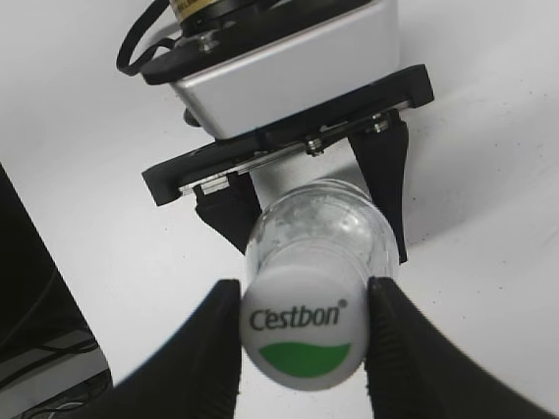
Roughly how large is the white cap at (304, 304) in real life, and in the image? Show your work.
True span: about 3.2 cm
Edge pixels: (304, 248), (304, 390)
Apparent span = 390 - 248 = 142 px
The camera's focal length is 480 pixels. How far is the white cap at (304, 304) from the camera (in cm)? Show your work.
Depth = focal length * true span / apparent span = 480 * 3.2 / 142 = 10.8 cm
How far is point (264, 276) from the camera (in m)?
0.109
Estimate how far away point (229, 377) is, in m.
0.100
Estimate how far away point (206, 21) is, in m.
0.198
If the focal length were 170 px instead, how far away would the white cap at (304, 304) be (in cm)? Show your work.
Depth = focal length * true span / apparent span = 170 * 3.2 / 142 = 3.8 cm
